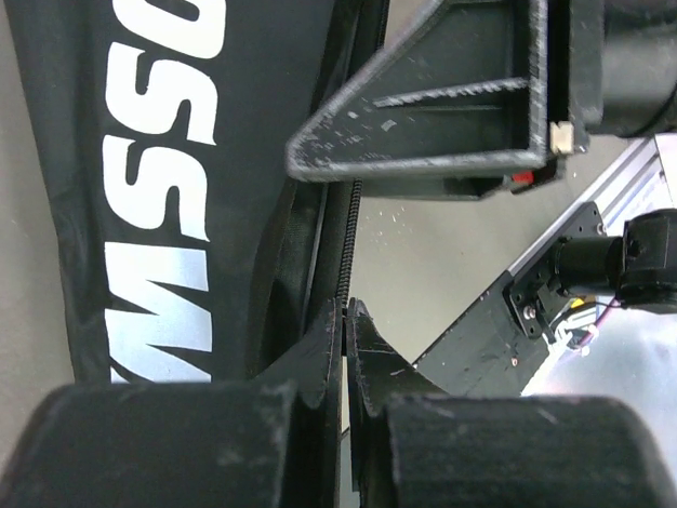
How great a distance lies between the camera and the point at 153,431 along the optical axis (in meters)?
0.032

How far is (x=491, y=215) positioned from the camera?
0.420m

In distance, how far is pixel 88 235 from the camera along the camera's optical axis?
0.230 metres

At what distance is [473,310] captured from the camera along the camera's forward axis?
1.313 feet

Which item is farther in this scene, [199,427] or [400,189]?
[400,189]

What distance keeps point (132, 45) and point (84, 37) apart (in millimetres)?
23

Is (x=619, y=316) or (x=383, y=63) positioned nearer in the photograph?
(x=383, y=63)

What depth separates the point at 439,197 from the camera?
201 mm

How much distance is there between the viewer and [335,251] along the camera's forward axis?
5.98 inches

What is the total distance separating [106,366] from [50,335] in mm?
33

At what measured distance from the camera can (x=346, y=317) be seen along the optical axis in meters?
0.125

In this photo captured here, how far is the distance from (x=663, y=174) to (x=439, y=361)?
1.718ft

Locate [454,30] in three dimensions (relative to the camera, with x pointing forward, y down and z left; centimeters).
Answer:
(13.6, -7.2, -3.8)

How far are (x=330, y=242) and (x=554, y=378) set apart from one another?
1.379 ft

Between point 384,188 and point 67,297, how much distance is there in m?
0.178

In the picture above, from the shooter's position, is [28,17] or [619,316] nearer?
[28,17]

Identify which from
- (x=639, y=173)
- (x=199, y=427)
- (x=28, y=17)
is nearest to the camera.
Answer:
(x=199, y=427)

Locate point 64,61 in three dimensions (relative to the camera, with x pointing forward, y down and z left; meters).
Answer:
(0.224, -0.103, 0.146)

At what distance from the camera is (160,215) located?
0.791 ft

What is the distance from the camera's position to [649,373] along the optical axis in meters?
0.588

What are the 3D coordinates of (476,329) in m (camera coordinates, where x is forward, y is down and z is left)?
(0.401, 0.072, -0.132)

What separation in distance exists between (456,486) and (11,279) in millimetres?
259

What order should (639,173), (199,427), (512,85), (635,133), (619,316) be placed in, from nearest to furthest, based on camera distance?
1. (199,427)
2. (512,85)
3. (635,133)
4. (619,316)
5. (639,173)
